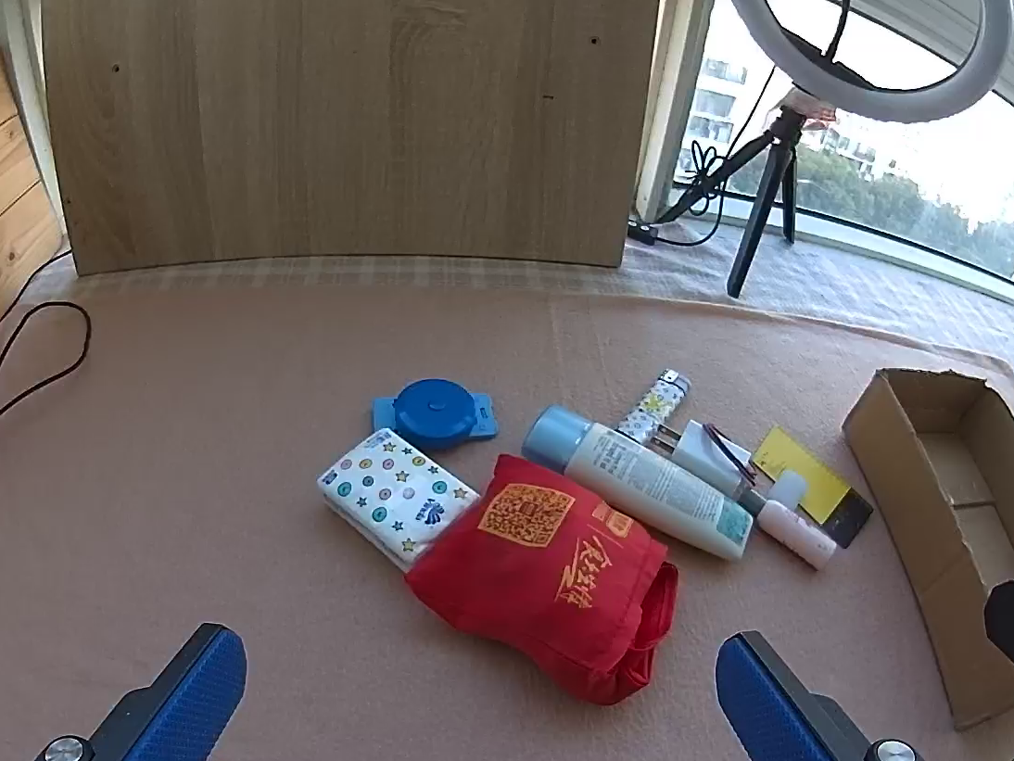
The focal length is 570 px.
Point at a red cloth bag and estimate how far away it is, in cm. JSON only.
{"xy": [542, 572], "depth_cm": 25.0}
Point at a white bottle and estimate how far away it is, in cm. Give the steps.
Pixel: (642, 484)
Opposite edges: (534, 424), (746, 541)
Size in pixels = √((746 − 534)² + (541 − 424)²) = 242 px
True size ≈ 14.1 cm
Depth = focal length × true size ÷ size in pixels = 570 × 14.1 ÷ 242 = 33.2 cm
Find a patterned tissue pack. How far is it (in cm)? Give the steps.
Pixel: (392, 495)
Opposite edges: (358, 530), (426, 455)
Size in pixels = √((426 − 358)² + (530 − 455)²) = 101 px
True size ≈ 5.5 cm
Depth = focal length × true size ÷ size in pixels = 570 × 5.5 ÷ 101 = 31.0 cm
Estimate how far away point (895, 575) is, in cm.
30.7
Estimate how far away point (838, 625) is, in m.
0.286
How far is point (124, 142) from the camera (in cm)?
38.2
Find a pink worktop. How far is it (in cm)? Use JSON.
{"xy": [109, 479], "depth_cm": 31.9}
